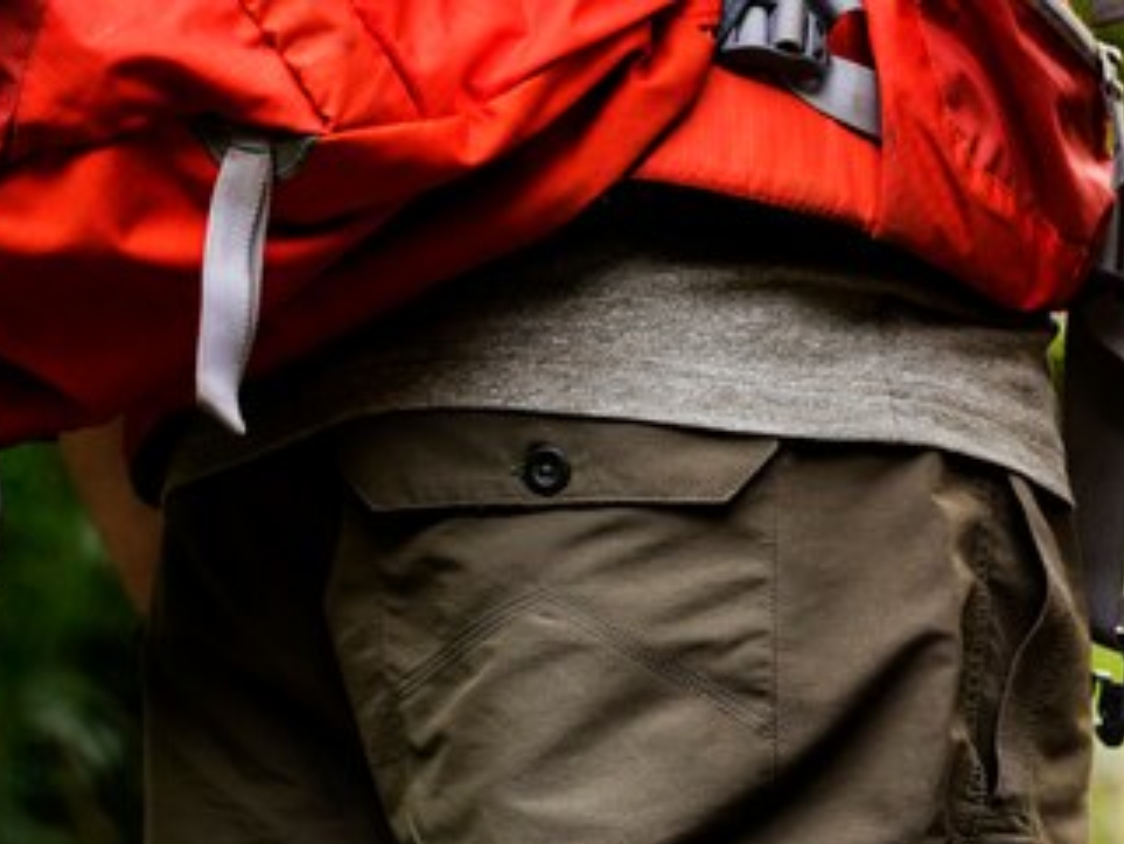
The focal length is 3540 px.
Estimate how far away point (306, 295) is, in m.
1.219
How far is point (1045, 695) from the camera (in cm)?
127.7
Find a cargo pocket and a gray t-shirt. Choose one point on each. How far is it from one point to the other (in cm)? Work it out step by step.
Cargo pocket: pixel (554, 639), depth ≈ 121.0 cm
Gray t-shirt: pixel (688, 344), depth ≈ 123.3 cm
Difference in the image plane ≈ 11.2 cm
Depth difference = 123.3 - 121.0 = 2.3 cm
Straight-line distance = sqrt(difference in the image plane^2 + depth difference^2) = sqrt(11.2^2 + 2.3^2) = 11.4 cm
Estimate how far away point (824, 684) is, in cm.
120.8
